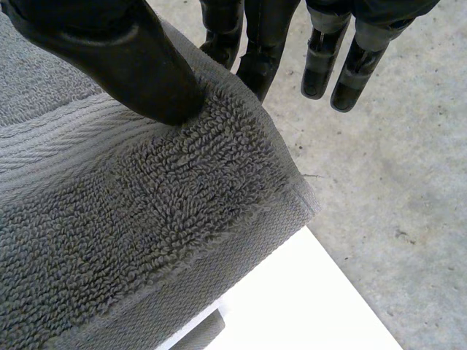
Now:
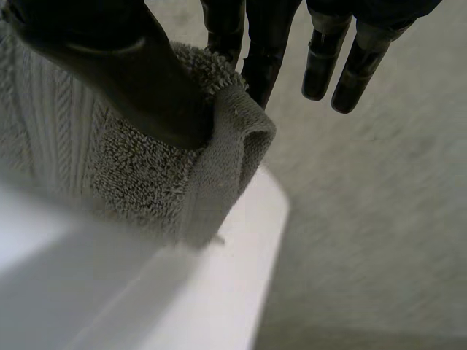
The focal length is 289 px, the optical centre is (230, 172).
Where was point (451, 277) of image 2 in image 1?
out of view
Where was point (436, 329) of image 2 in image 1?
out of view
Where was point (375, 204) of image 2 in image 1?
out of view
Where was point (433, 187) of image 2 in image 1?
out of view
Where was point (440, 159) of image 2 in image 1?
out of view
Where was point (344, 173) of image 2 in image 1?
out of view
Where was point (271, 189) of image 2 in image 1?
out of view
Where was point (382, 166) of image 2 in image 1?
out of view
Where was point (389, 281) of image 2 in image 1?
out of view
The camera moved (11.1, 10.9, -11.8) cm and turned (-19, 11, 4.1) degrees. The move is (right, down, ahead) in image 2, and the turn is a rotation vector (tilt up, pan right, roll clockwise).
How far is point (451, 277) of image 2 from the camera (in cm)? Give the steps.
Match in image 1: out of view, so can't triangulate
Estimated depth: about 57.6 cm
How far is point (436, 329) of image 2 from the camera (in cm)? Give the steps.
Match in image 1: out of view, so can't triangulate
Estimated depth: about 61.7 cm
